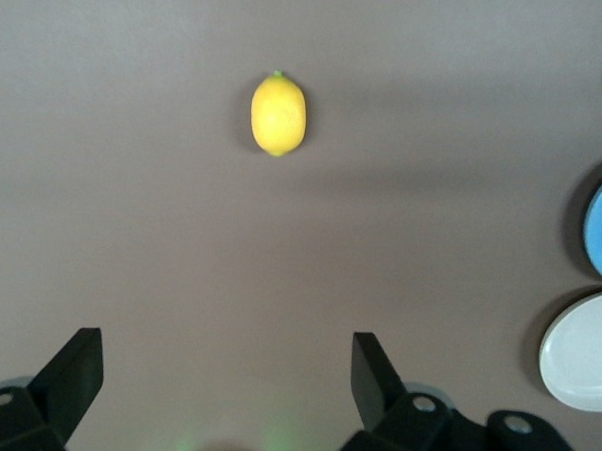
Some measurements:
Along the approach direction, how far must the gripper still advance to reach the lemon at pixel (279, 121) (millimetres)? 300 millimetres
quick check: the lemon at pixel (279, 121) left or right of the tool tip right
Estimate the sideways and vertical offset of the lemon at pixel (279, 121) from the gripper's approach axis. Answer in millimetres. 36 millimetres to the right, 112 millimetres up
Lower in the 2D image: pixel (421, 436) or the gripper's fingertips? pixel (421, 436)
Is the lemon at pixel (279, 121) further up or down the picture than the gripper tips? up
